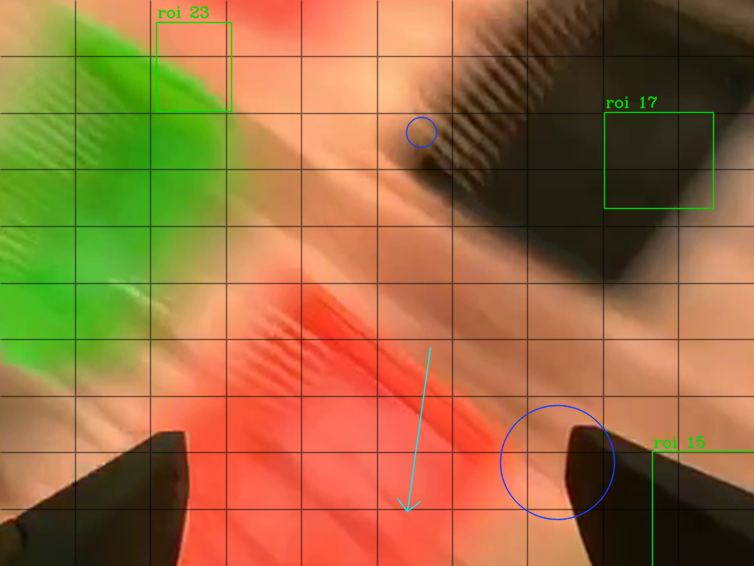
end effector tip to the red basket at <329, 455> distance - 8.3 inches
